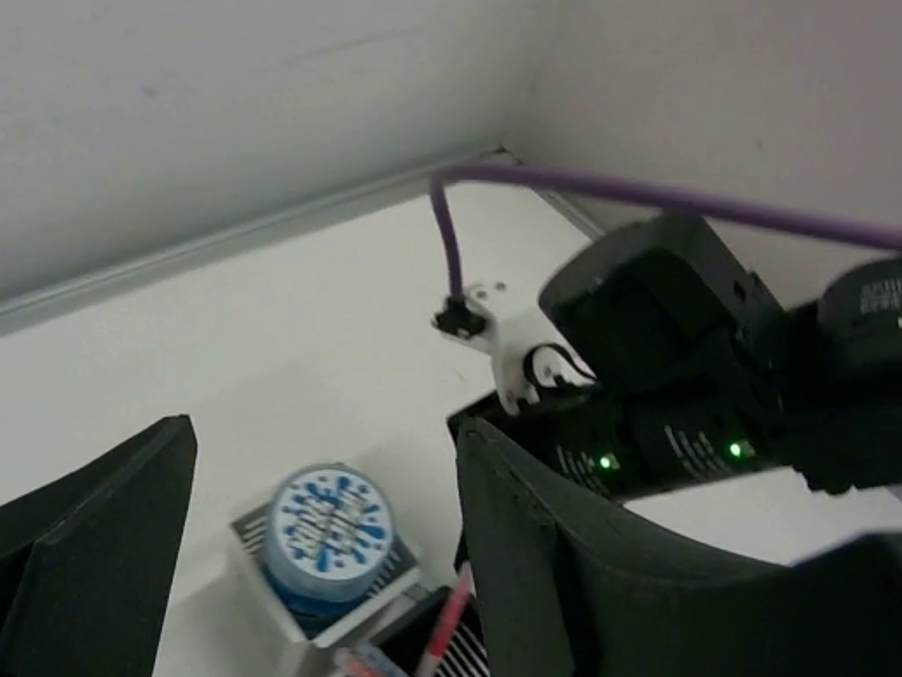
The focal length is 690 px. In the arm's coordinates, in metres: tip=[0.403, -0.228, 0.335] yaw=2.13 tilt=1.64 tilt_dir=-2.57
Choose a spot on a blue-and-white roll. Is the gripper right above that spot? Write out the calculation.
Blue-and-white roll: at (328, 529)
Spot straight below the gripper: below the image
Error right in the image ≈ 0.027 m
Error up in the image ≈ 0.077 m
Image right, in the arm's axes = (cos(yaw), sin(yaw)) = (cos(2.13), sin(2.13)) = (-0.531, 0.848)
Image up, in the arm's axes = (-sin(yaw), cos(yaw)) = (-0.848, -0.531)
Move = error right × image right + error up × image up = 0.027 × (-0.531, 0.848) + 0.077 × (-0.848, -0.531) = (-0.080, -0.018) m
Target = tip + move = (0.403, -0.228) + (-0.080, -0.018) = (0.323, -0.246) m
Distance to move = √((-0.080)² + (-0.018)²) = 0.082 m
Lined up (within 0.02 m)? 0.082 ≥ 0.02, so no
